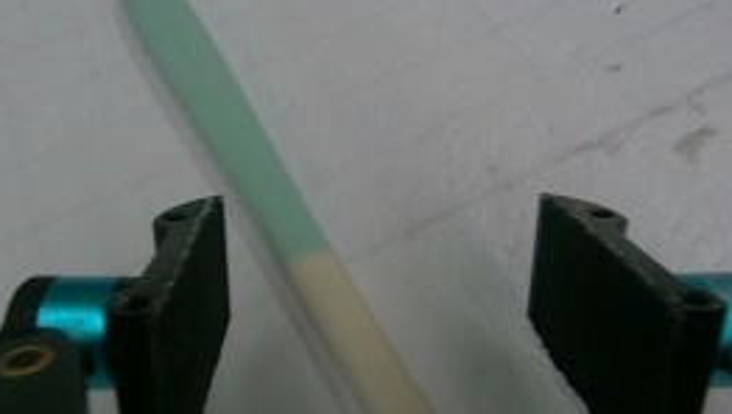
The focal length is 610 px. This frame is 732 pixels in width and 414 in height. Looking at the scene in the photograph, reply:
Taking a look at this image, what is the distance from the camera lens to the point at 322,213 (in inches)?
4.98

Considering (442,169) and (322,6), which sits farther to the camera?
(322,6)

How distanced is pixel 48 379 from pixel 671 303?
0.07 metres

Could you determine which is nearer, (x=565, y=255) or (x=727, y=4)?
(x=565, y=255)

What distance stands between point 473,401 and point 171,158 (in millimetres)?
82

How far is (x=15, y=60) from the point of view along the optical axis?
0.15 metres

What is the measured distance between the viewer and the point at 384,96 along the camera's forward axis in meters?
0.14

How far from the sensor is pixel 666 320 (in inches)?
2.76

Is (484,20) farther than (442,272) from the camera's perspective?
Yes

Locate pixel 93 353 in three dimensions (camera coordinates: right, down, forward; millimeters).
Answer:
(-32, 17, 68)

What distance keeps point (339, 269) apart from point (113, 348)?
6.0 centimetres

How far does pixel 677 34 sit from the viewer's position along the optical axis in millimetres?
149

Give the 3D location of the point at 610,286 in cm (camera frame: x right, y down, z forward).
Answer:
(3.1, 1.0, 7.9)

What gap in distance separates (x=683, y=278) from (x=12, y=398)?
0.08 metres

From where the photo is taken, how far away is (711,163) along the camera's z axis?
0.13m

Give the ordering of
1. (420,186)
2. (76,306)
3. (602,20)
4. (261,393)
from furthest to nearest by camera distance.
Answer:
(602,20) → (420,186) → (261,393) → (76,306)

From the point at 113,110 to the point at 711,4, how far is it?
0.483ft

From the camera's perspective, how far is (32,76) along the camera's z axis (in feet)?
0.49

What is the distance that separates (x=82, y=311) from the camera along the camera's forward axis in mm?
69

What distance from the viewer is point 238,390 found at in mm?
108

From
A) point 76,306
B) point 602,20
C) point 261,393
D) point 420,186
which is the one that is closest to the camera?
point 76,306

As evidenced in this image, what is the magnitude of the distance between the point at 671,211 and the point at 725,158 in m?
0.02

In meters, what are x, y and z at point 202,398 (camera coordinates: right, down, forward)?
(-0.022, 0.026, 0.080)
